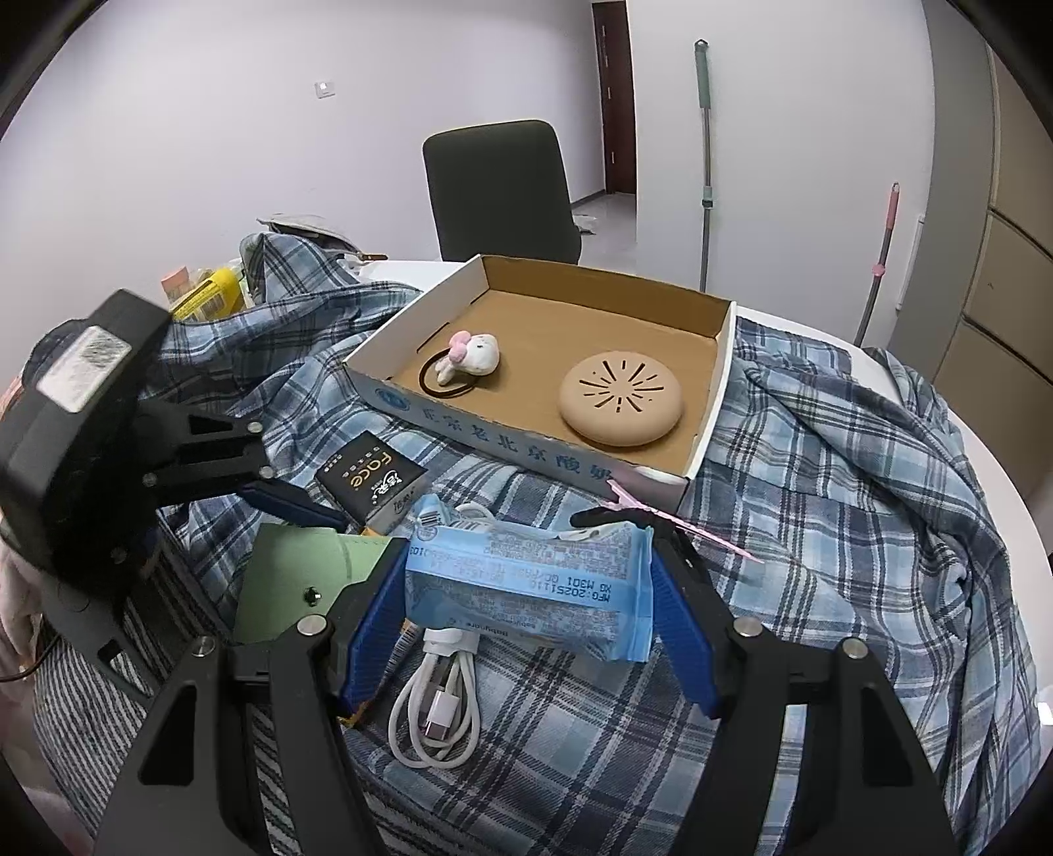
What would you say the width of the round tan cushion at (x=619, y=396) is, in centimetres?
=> 7.9 cm
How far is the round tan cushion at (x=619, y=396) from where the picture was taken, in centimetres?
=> 25.2 cm
